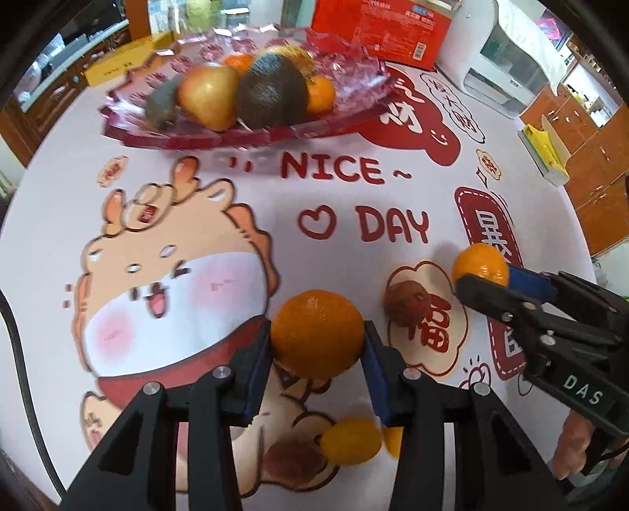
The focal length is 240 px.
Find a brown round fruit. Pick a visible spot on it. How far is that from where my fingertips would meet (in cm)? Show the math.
Where the fingertips would meet: pixel (312, 329), depth ≈ 13.1 cm
Brown round fruit: pixel (405, 302), depth ≈ 14.2 cm
Forward = object depth - fingertip depth = 14.2 - 13.1 = 1.1 cm
Right of the fingertips ≈ 5.8 cm
Down from the fingertips ≈ -1.2 cm
Distance = sqrt(forward^2 + right^2 + down^2) = sqrt(1.1^2 + 5.8^2 + (-1.2)^2) = 6.0 cm
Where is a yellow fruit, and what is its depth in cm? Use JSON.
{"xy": [349, 440], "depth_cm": 10.8}
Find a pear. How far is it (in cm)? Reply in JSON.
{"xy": [208, 96], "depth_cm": 14.1}
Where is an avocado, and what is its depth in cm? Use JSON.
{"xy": [271, 94], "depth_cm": 13.8}
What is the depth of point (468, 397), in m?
0.063
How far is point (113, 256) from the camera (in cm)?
14.3
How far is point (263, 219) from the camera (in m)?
0.172
